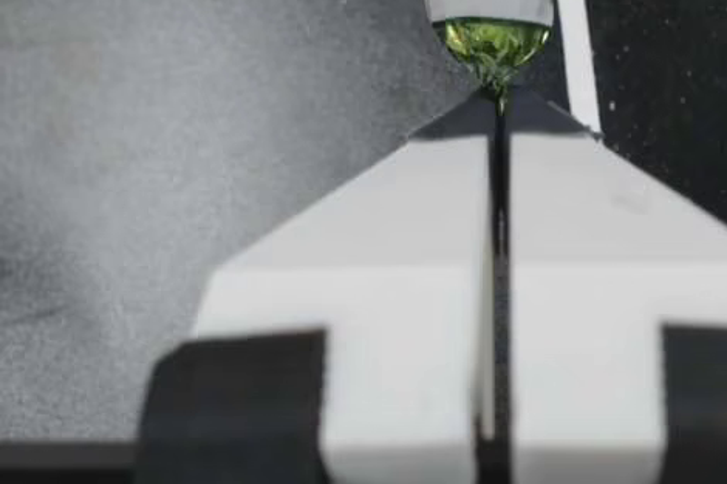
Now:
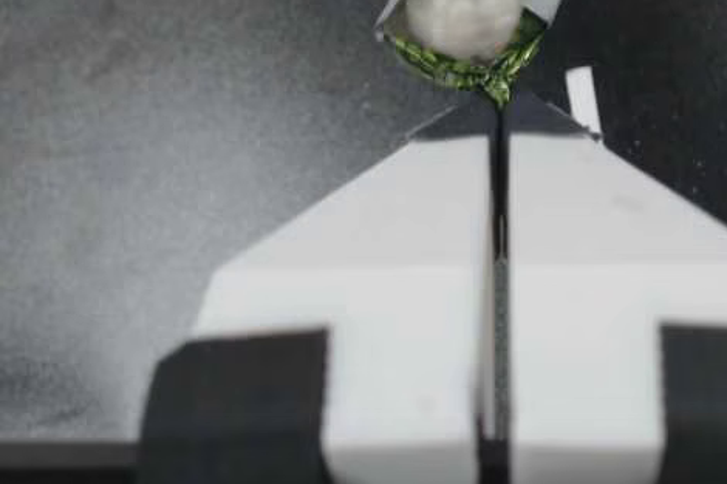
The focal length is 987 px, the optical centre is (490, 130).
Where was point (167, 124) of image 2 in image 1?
[134, 15]
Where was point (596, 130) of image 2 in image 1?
[584, 34]
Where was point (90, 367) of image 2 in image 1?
[67, 266]
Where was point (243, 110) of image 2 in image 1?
[214, 2]
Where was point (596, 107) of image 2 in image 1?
[584, 9]
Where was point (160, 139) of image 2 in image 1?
[127, 32]
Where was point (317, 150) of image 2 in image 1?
[293, 48]
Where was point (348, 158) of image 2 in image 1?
[326, 57]
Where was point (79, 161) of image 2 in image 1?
[43, 53]
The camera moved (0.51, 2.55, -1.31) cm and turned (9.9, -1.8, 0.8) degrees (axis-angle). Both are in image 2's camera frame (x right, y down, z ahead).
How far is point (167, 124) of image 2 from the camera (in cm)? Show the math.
Match in image 1: (134, 15)
Lens distortion: small
Without the rotation = (134, 15) rotated by (-9.9, 1.8, -0.8) degrees = (170, 191)
Parallax in y = 191 - 124 = 67 px
Pixels from centre = 191 - 130 = 61 px
Depth = (focal length · move down - pixels from centre · move ahead) / parallax = (987 · 2.55 - 61 · (-1.31)) / 67 = (2516.85 - (-79.91)) / 67 = 2596.76 / 67 = 38.8 cm
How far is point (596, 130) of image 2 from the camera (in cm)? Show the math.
Match in image 1: (584, 34)
Lens distortion: small
Without the rotation = (584, 34) rotated by (-9.9, 1.8, -0.8) degrees = (615, 203)
Parallax in y = 203 - 130 = 73 px
Pixels from centre = 203 - 130 = 73 px
Depth = (focal length · move down - pixels from centre · move ahead) / parallax = (987 · 2.55 - 73 · (-1.31)) / 73 = (2516.85 - (-95.63)) / 73 = 2612.48 / 73 = 35.8 cm
